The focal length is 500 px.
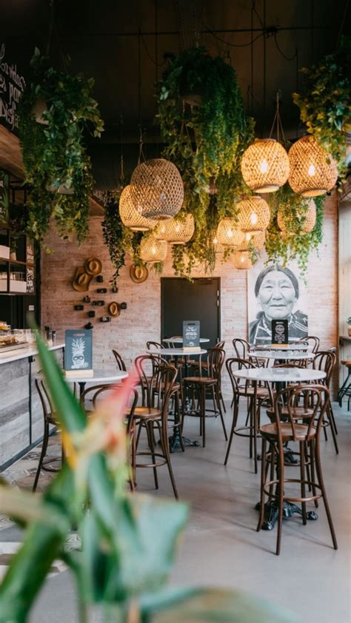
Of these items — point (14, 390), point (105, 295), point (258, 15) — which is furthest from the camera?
point (105, 295)

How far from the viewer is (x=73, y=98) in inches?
134

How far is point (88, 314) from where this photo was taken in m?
9.33

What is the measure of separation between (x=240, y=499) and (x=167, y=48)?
4.08m

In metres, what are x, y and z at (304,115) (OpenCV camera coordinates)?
(0.87, -1.32, 3.33)

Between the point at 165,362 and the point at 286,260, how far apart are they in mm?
2070

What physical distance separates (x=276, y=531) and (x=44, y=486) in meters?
1.97

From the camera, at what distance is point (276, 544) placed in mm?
3111

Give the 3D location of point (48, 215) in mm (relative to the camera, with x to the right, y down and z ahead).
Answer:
(-1255, -948, 4910)

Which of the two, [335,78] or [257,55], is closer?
[335,78]

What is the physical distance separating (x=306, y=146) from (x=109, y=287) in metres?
6.28

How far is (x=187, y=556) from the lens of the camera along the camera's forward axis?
3.00 m

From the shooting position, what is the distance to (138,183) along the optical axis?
12.4 feet

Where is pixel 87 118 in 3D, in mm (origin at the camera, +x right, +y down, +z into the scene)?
(-647, -1416, 3633)

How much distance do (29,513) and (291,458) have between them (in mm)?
5038

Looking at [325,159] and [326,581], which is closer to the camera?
[326,581]

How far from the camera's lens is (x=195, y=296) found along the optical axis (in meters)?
9.15

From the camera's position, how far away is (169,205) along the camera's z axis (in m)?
3.78

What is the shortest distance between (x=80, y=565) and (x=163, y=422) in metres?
3.73

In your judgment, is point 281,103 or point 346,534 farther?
point 281,103

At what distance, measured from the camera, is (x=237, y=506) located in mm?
3814

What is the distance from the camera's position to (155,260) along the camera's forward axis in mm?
6625

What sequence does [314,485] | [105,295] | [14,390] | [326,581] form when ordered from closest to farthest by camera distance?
[326,581] < [314,485] < [14,390] < [105,295]
